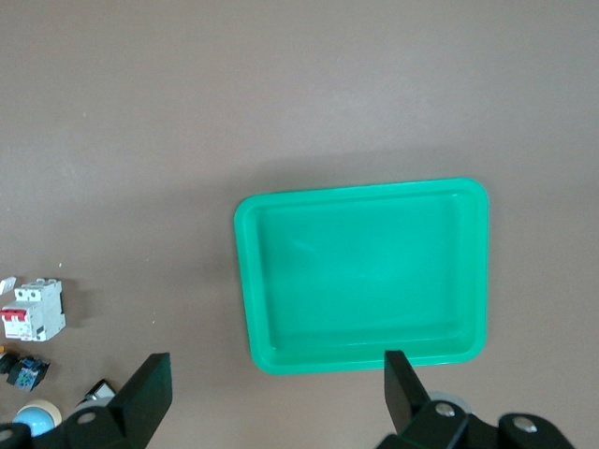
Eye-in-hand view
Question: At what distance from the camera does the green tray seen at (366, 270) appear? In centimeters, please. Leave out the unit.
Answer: 51.5

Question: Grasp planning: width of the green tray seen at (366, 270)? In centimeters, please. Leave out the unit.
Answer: 33.7

